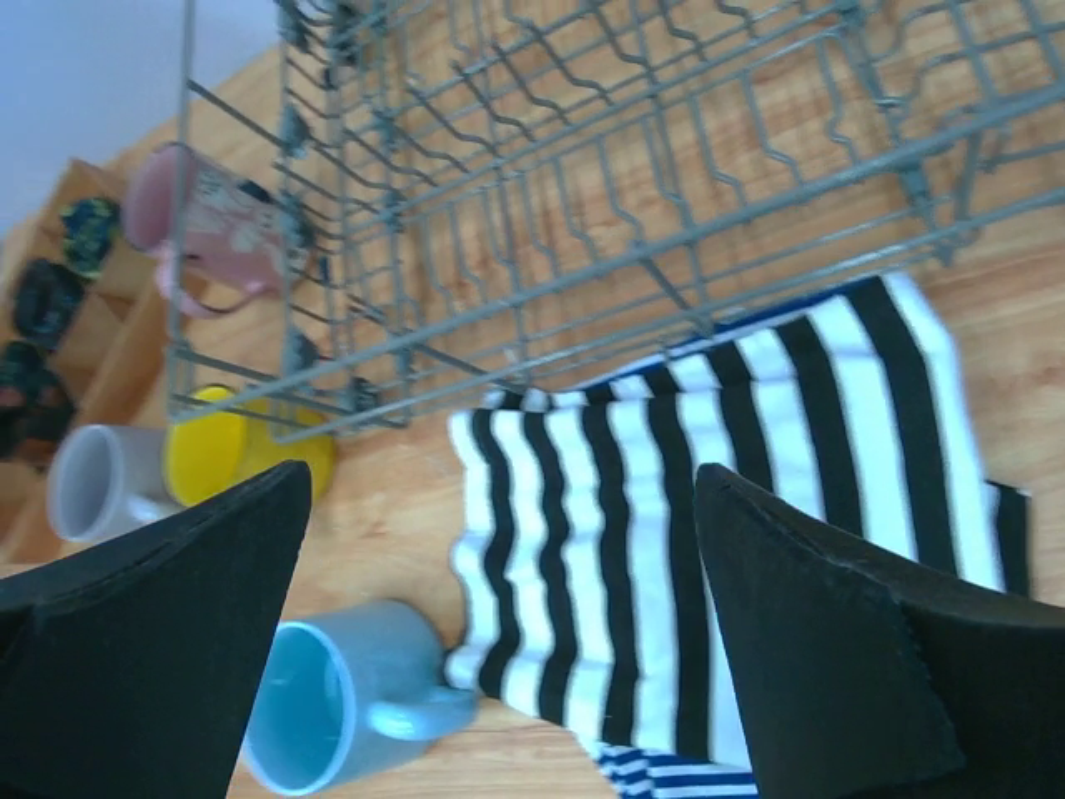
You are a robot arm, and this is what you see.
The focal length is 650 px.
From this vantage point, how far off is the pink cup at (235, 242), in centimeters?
About 49 centimeters.
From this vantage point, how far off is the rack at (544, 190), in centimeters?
About 45 centimeters.
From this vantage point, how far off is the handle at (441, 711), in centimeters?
About 35 centimeters.
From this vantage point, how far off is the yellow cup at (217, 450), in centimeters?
About 47 centimeters.
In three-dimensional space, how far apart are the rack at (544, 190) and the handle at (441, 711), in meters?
About 0.33 meters.
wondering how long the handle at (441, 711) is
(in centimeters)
About 6 centimeters.
